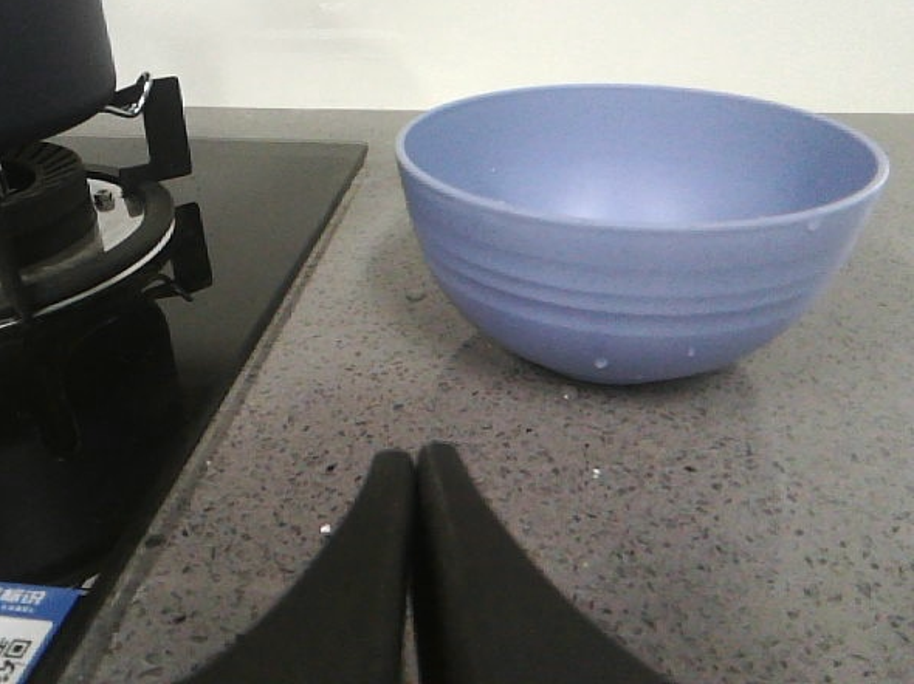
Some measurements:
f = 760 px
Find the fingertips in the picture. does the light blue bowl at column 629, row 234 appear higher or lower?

Higher

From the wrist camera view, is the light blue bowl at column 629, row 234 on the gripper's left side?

Nope

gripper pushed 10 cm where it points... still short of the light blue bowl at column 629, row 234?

Nope

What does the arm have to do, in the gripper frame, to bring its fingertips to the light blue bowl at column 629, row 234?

Right: 5.0 cm, up: 2.1 cm, forward: 7.7 cm

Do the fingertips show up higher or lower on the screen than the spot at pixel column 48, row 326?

Lower

